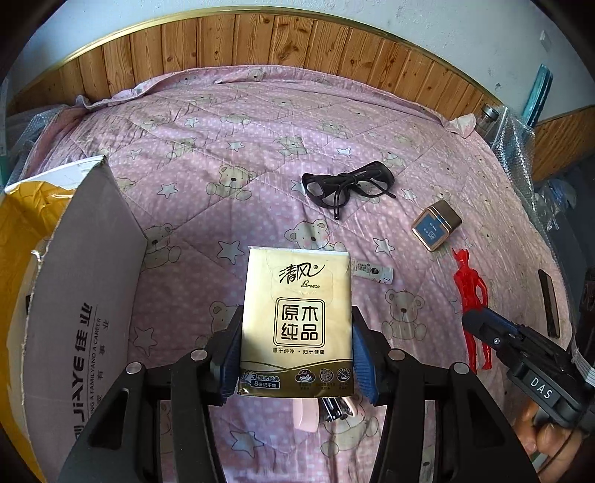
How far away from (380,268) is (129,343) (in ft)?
0.906

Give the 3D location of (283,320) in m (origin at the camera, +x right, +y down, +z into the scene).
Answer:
(-0.006, 0.030, 0.099)

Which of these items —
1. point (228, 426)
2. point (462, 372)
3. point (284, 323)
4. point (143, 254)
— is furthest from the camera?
point (143, 254)

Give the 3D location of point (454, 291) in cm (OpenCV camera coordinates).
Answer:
(21.0, 5.2, 25.0)

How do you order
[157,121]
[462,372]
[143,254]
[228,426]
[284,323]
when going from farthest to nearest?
[157,121]
[143,254]
[228,426]
[284,323]
[462,372]

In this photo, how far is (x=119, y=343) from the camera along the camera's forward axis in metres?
0.145

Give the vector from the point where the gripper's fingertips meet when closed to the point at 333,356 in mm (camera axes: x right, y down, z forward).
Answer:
(17, 12, -36)

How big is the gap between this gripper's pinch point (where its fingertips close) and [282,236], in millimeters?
131

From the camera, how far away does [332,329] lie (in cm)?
9.9

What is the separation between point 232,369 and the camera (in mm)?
80

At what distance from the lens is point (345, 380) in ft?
0.295

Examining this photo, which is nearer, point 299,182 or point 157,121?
point 299,182

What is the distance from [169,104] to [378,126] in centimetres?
47.0

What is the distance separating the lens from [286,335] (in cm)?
9.6

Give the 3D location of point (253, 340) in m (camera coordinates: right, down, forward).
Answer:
(-0.019, 0.039, 0.095)

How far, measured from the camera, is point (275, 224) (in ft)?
0.842

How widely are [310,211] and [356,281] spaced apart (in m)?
0.098

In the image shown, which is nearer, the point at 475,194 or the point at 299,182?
the point at 299,182

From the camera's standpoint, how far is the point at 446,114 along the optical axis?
0.572 m

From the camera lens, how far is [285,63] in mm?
435

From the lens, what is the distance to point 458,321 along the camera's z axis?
0.227 metres

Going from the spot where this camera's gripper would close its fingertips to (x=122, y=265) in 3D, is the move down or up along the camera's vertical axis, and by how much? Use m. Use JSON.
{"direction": "up", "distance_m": 0.023}

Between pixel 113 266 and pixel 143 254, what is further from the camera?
pixel 143 254

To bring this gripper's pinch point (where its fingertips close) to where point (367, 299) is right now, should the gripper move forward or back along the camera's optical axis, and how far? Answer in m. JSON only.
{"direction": "forward", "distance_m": 0.096}

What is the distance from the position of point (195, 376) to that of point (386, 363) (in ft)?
0.226

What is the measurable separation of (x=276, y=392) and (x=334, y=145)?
0.361 m

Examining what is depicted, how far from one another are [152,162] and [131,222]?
16.5 centimetres
